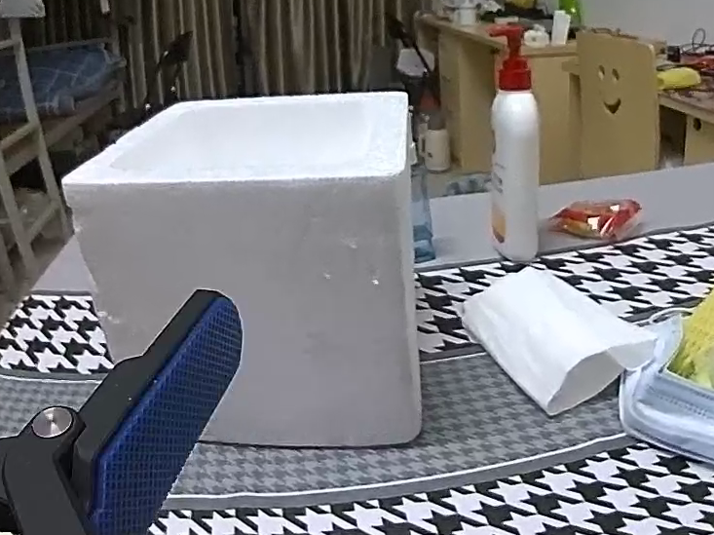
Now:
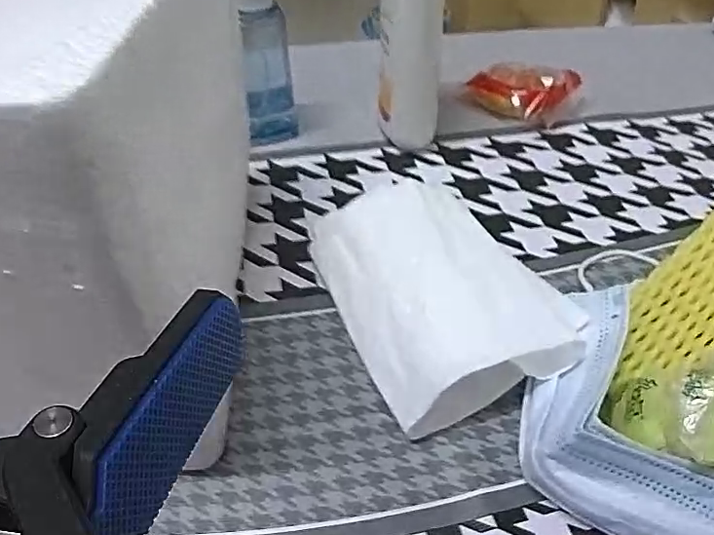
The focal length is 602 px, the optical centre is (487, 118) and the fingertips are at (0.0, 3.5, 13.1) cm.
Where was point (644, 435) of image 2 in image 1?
[697, 380]
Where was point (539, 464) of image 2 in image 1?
[633, 410]
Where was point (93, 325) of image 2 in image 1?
[379, 309]
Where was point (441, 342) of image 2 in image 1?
[562, 342]
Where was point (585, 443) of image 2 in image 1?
[660, 383]
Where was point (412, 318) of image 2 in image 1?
[541, 333]
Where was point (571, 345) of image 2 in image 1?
[647, 343]
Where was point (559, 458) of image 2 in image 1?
[645, 400]
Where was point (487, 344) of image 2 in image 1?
[593, 343]
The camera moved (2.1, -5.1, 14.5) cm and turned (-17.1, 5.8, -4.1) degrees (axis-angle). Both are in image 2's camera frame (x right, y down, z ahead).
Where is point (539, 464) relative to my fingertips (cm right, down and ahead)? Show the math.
In image 1: (633, 410)
Lens distortion: noticeable, but triangulation still works here
Corrected for the turn = (633, 410) rotated by (17.1, -5.8, 4.1) degrees = (546, 214)
Parallax in y = 214 − 464 = -250 px
Pixels from centre = 214 − 118 = 96 px
Depth = (focal length × move down − pixels from centre × move ahead) ÷ parallax = (602 × (-5.1) − 96 × 14.5) ÷ (-250) = (-3070.2 − 1392) ÷ (-250) = -4462.2 ÷ (-250) = 17.8 cm
Right of the camera ≈ 1.7 cm
Down from the camera ≈ 11.7 cm
From the fingertips = (right, down, depth) − fingertips = (1.7, 11.7, 17.8) − (0.0, 3.5, 13.1) = (1.7, 8.2, 4.7) cm
Between the fingers? no
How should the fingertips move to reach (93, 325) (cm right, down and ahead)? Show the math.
In image 1: (379, 309)
Lens distortion: too large to triangulate
Depth ≈ 12.6 cm
Right of the camera ≈ -10.3 cm
Down from the camera ≈ 5.4 cm
From the fingertips = (right, down, depth) − fingertips = (-10.3, 5.4, 12.6) − (0.0, 3.5, 13.1) = (-10.3, 1.9, -0.5) cm
Between the fingers? no
